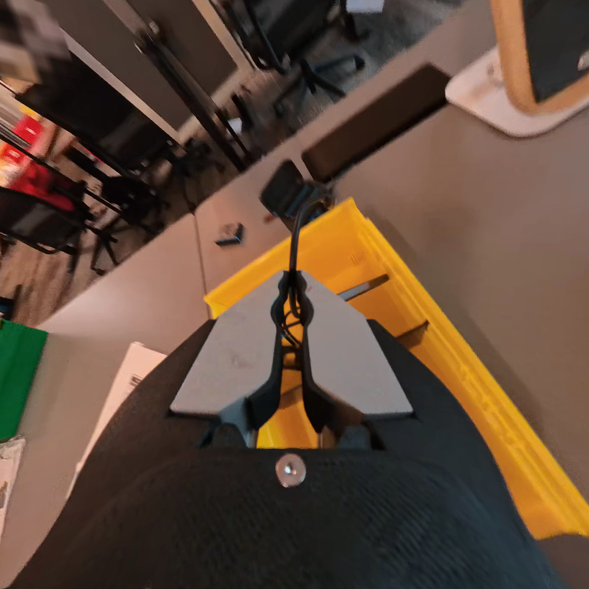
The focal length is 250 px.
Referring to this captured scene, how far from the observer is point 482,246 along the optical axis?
11.40 inches

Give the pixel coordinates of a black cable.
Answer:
(293, 243)

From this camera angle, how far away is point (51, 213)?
5.765 ft

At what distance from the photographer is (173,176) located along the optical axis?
2.368 m

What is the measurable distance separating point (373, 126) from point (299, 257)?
11.95 inches

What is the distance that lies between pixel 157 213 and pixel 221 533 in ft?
8.855

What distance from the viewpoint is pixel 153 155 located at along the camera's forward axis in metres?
1.795

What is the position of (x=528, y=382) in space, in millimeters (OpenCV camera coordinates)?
(215, 81, 231)

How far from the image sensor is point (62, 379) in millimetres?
587

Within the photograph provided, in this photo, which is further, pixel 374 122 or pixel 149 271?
pixel 149 271

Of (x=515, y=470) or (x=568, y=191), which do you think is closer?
(x=515, y=470)

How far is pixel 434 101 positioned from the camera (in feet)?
1.287

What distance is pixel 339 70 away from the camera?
1806mm

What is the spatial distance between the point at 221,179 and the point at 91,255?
5.745ft

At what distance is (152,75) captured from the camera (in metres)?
0.491

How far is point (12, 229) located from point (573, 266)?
282.9cm

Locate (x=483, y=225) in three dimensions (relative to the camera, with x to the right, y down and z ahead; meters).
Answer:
(0.223, -0.082, 0.297)

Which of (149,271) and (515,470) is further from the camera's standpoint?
(149,271)

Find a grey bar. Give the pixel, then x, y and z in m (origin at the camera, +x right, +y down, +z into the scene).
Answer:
(359,289), at (0.067, -0.005, 0.260)

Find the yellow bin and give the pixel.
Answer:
(447,368)
